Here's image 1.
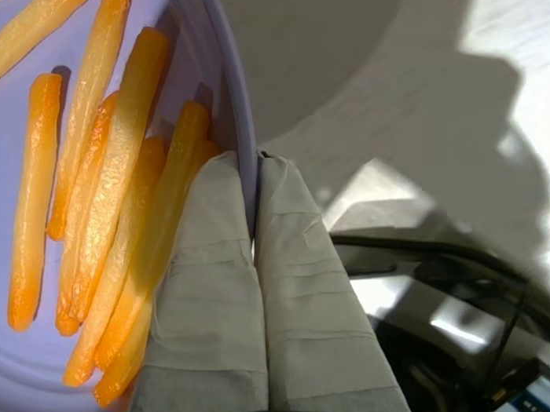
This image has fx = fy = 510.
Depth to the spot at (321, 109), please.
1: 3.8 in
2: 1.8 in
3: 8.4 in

3

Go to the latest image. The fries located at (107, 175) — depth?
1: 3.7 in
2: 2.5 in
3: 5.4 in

3

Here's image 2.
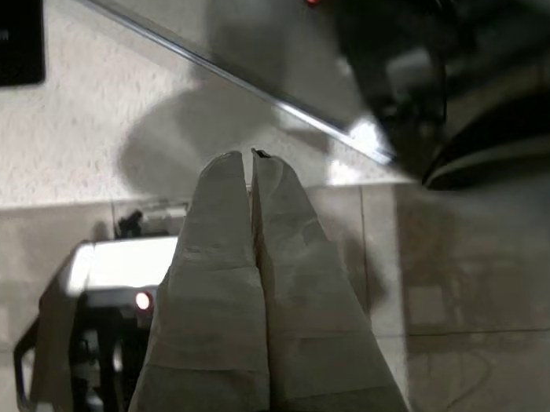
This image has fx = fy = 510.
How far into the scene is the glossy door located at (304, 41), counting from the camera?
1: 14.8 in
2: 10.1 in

1

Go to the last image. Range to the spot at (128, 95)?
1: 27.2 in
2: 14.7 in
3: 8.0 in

2

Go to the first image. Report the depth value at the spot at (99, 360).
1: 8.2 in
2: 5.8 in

2

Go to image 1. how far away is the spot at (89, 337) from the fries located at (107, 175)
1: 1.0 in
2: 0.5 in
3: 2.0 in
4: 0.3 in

3

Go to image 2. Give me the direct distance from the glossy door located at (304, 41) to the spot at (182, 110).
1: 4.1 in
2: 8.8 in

1

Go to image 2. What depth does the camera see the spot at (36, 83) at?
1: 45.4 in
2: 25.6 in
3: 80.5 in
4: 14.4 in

4

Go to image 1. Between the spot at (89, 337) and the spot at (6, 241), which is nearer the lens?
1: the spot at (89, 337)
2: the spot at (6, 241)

1

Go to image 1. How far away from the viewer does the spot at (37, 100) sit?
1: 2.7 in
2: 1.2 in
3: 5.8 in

3

